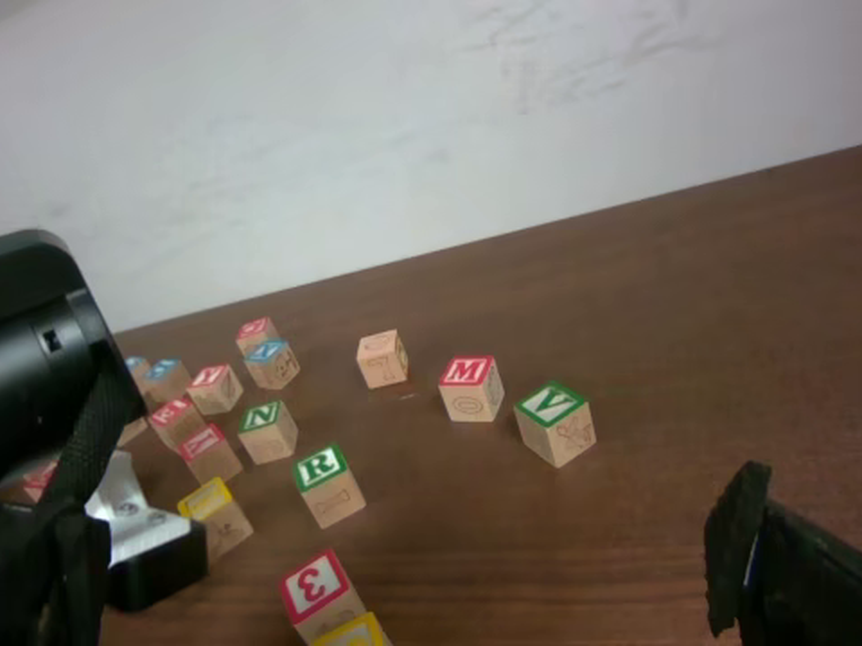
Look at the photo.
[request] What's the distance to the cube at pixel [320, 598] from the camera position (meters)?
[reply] I'd say 0.266 m.
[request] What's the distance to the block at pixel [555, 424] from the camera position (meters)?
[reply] I'd say 0.308 m.
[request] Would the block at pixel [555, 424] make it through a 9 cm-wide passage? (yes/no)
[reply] Yes.
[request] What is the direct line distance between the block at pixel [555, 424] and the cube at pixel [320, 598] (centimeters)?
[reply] It comes to 14.7 cm.
